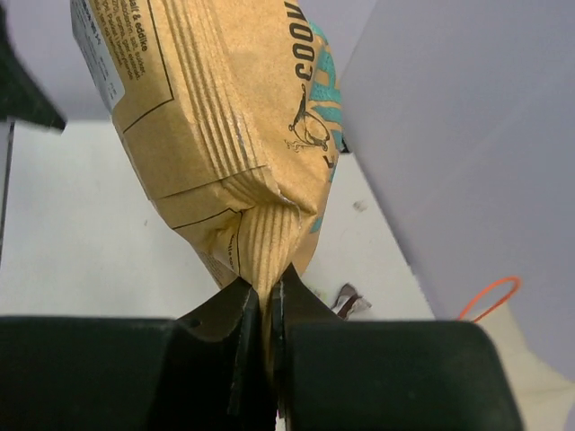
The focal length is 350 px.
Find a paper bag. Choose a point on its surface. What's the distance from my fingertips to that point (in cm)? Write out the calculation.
Where the fingertips would meet: at (272, 260), depth ≈ 14.9 cm
Paper bag: at (218, 89), depth ≈ 10.5 cm
Forward = object depth − fingertip depth = 10.5 − 14.9 = -4.4 cm
Right of the fingertips ≈ -1.4 cm
Down from the fingertips ≈ -5.6 cm
Total distance = √(forward² + right² + down²) = √((-4.4)² + (-1.4)² + (-5.6)²) = 7.3 cm
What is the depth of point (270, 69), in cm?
12.3
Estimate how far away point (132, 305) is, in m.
0.538
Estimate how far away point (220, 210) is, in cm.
11.5
